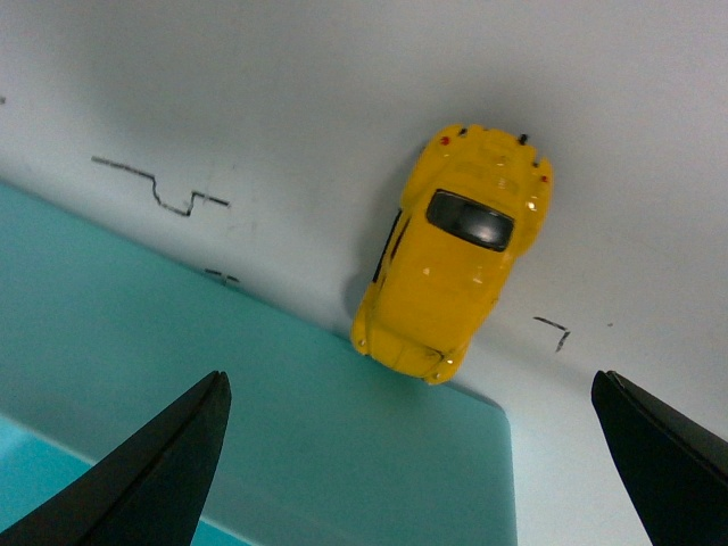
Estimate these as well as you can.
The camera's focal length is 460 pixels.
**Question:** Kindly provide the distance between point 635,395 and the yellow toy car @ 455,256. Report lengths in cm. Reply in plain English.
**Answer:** The 3D distance between point 635,395 and the yellow toy car @ 455,256 comes to 6.5 centimeters.

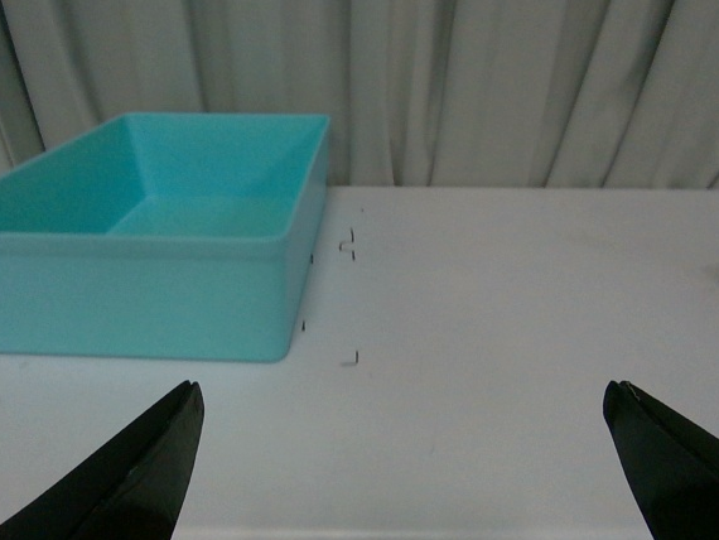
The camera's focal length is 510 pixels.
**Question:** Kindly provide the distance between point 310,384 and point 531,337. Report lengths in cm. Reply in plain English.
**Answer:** The 3D distance between point 310,384 and point 531,337 comes to 18.4 centimeters.

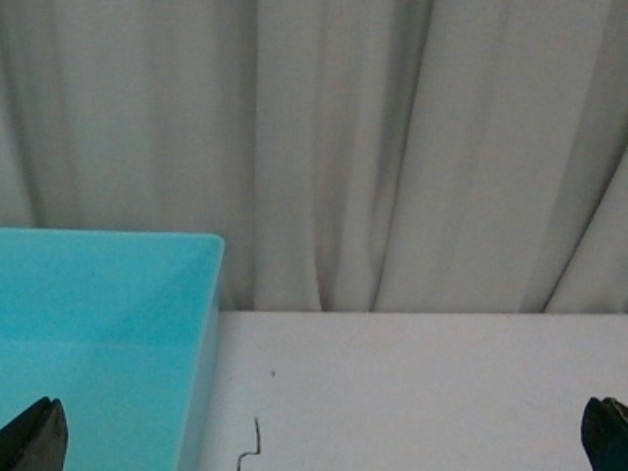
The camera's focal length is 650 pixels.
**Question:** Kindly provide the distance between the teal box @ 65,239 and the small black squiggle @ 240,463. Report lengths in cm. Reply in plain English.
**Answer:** The 3D distance between the teal box @ 65,239 and the small black squiggle @ 240,463 comes to 20.7 centimeters.

